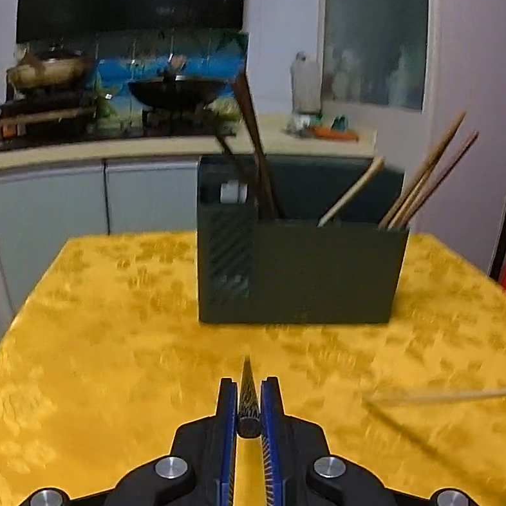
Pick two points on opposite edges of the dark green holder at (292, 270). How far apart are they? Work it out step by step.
True span: about 20.5 cm
Edge pixels: (197, 240), (406, 240)
Span in pixels = 406 - 197 = 209 px
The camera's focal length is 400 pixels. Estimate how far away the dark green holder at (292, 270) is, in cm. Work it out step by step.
Depth = focal length * true span / span in pixels = 400 * 20.5 / 209 = 39.2 cm
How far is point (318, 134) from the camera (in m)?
1.12
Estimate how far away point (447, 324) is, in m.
0.42
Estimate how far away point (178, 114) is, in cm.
120.0
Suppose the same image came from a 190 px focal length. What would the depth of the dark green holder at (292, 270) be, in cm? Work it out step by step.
Depth = focal length * true span / span in pixels = 190 * 20.5 / 209 = 18.6 cm
